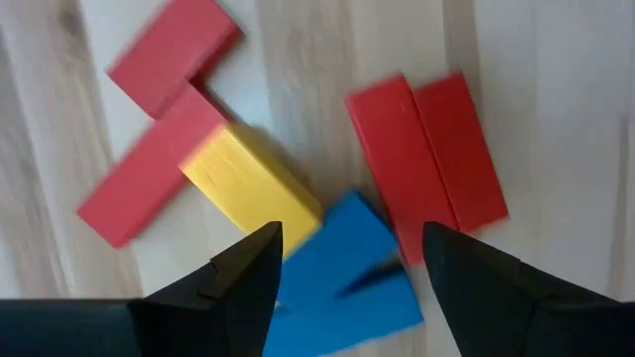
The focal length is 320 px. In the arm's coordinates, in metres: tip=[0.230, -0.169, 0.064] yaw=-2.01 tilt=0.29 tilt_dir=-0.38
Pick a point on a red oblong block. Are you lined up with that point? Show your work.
Red oblong block: pixel (146, 178)
Where the gripper would land: (344, 219)
Offset right in the image ≈ -0.094 m
Offset up in the image ≈ 0.018 m
Image right, in the arm's axes = (cos(yaw), sin(yaw)) = (cos(-2.01), sin(-2.01)) = (-0.425, -0.905)
Image up, in the arm's axes = (-sin(yaw), cos(yaw)) = (0.905, -0.425)
Move = offset right × image right + offset up × image up = -0.094 × (-0.425, -0.905) + 0.018 × (0.905, -0.425) = (0.056, 0.077) m
Goal = tip + move = (0.230, -0.169) + (0.056, 0.077) = (0.286, -0.092) m
Length of the move = √(0.056² + 0.077²) = 0.095 m
Lined up (within 0.02 m)? 0.095 ≥ 0.02, so no
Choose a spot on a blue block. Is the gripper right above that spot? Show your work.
Blue block: pixel (351, 246)
Where the gripper would land: (344, 219)
Offset right in the image ≈ 0.003 m
Offset up in the image ≈ -0.014 m
Image right, in the arm's axes = (cos(yaw), sin(yaw)) = (cos(-2.01), sin(-2.01)) = (-0.425, -0.905)
Image up, in the arm's axes = (-sin(yaw), cos(yaw)) = (0.905, -0.425)
Move = offset right × image right + offset up × image up = 0.003 × (-0.425, -0.905) + (-0.014) × (0.905, -0.425) = (-0.014, 0.003) m
Goal = tip + move = (0.230, -0.169) + (-0.014, 0.003) = (0.216, -0.166) m
Length of the move = √((-0.014)² + 0.003²) = 0.014 m
Lined up (within 0.02 m)? 0.014 < 0.02, so yes
